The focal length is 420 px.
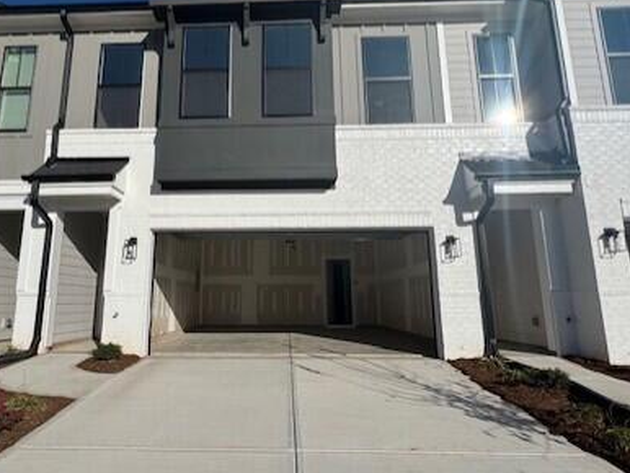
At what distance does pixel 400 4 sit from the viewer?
30.7 feet

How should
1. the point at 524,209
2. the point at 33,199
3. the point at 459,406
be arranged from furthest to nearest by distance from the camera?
the point at 524,209 → the point at 33,199 → the point at 459,406

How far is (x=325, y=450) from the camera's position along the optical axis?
4.25 meters

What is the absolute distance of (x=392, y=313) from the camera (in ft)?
45.8

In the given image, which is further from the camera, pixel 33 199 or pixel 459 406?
pixel 33 199

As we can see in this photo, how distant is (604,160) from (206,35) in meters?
8.47

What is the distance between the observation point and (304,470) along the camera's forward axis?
12.5 feet

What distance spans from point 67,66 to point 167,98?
2.68 metres

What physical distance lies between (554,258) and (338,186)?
452 cm

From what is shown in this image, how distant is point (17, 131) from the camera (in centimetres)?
879

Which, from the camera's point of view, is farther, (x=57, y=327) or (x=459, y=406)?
(x=57, y=327)

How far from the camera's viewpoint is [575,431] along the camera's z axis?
4976 millimetres

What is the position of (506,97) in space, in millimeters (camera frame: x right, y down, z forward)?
(4105, -3087, 9661)

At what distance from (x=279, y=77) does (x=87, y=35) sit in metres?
4.77

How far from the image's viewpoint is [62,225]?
876cm

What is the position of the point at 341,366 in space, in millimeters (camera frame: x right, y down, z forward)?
(429, 2352, 8036)

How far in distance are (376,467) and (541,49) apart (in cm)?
942

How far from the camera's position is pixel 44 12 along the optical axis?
28.7ft

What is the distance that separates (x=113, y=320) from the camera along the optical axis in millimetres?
8309

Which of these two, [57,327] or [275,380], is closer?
[275,380]

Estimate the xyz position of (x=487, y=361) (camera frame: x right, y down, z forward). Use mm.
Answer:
(3019, 2211, 8186)

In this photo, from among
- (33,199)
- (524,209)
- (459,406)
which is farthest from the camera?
(524,209)

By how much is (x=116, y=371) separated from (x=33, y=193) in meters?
4.10
